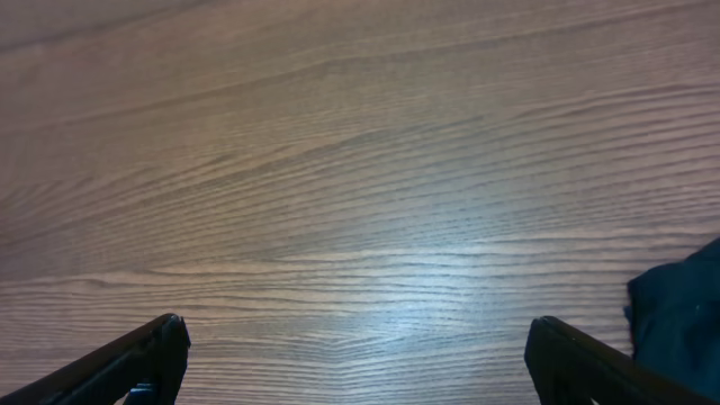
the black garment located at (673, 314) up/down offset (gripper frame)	99 mm down
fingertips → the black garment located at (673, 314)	261 mm
